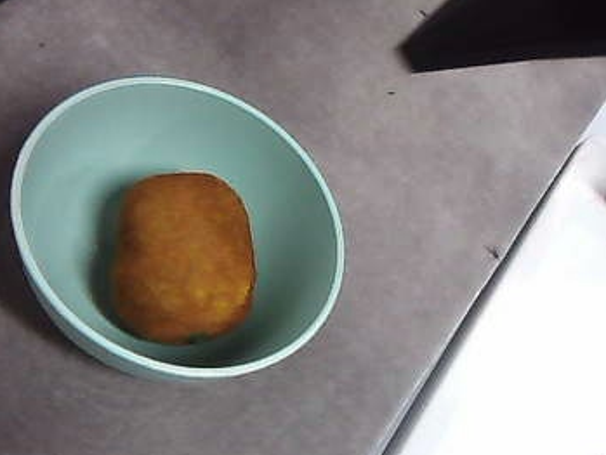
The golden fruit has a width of 52 mm.
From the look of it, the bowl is 328 mm from the camera.
